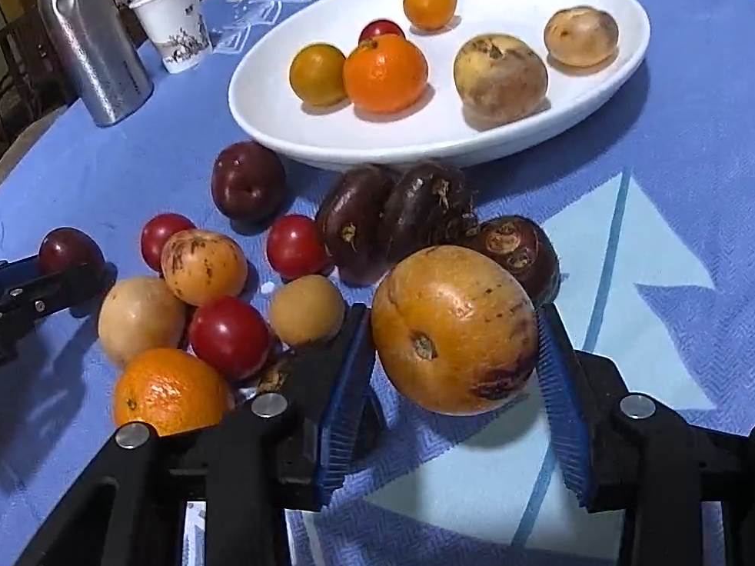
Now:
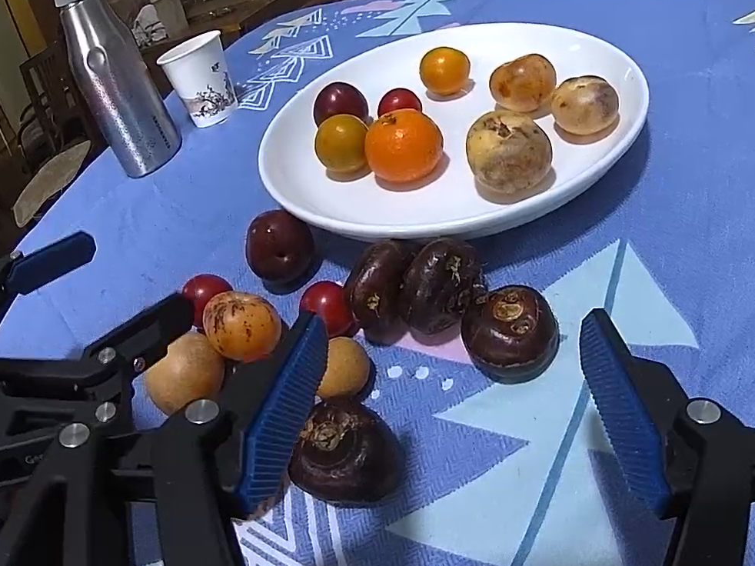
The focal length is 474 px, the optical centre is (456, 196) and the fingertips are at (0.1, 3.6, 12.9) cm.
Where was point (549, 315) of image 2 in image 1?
[549, 250]
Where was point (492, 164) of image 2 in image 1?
[483, 87]
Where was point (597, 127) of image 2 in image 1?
[596, 58]
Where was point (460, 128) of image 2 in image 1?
[446, 58]
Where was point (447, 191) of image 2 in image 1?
[432, 120]
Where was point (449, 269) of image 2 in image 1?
[436, 193]
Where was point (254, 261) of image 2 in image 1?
[220, 197]
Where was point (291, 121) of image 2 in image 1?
[265, 57]
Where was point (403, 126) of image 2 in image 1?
[384, 50]
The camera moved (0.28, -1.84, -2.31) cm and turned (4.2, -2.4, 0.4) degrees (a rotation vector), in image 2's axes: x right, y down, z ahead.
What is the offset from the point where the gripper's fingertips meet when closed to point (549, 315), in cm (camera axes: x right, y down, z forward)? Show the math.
Same point in image 1: (549, 250)
Lens distortion: too large to triangulate
Depth: about 18.5 cm
Right of the camera: about 3.8 cm
Down from the camera: about 4.8 cm
Offset = (right, down, depth) - fingertips = (3.8, 4.8, 18.5) - (0.1, 3.6, 12.9) = (3.7, 1.2, 5.6) cm
Would closing now pinch that exact spot? no
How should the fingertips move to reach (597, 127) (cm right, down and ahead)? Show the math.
Same point in image 1: (596, 58)
Lens distortion: too large to triangulate
Depth: about 26.9 cm
Right of the camera: about 8.4 cm
Down from the camera: about -4.1 cm
Offset = (right, down, depth) - fingertips = (8.4, -4.1, 26.9) - (0.1, 3.6, 12.9) = (8.3, -7.7, 14.0) cm
Would closing now pinch that exact spot? no
